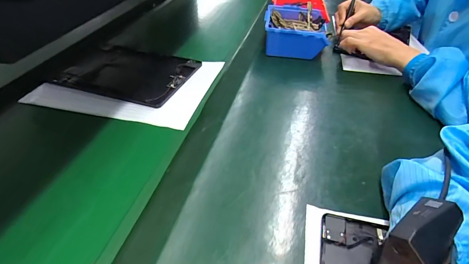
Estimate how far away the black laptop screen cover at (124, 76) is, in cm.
55.7
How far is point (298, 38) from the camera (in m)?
0.562
